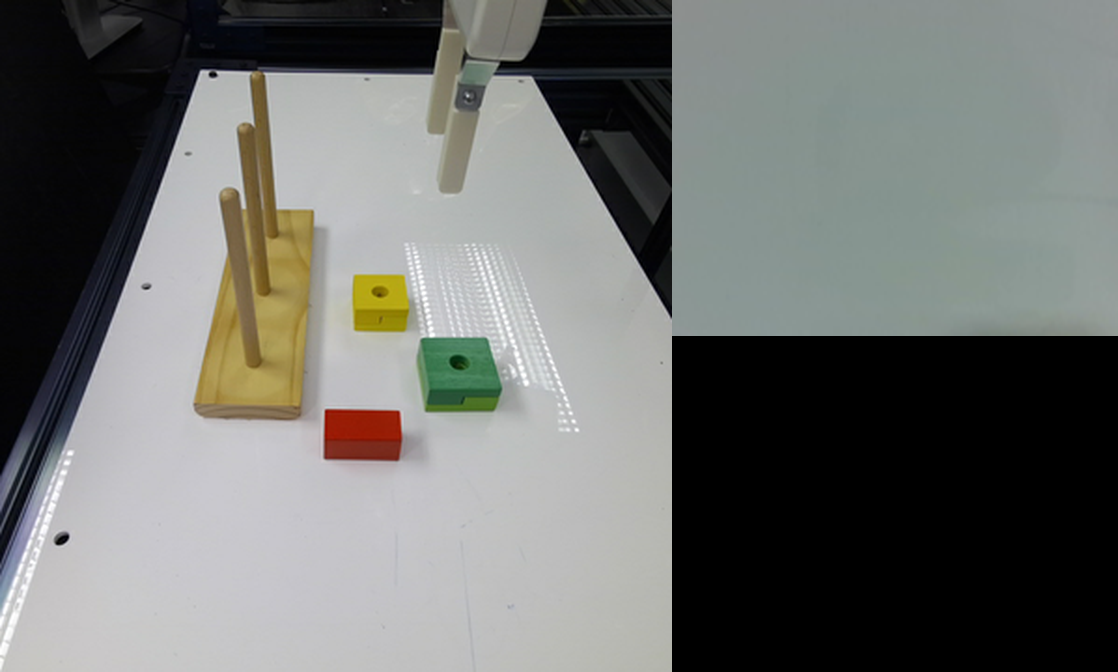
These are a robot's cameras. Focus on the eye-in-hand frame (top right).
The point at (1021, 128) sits 29.5 cm from the camera.
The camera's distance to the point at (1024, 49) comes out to 29.6 cm.
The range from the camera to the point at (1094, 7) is 29.7 cm.
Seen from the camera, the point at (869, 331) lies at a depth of 29.1 cm.
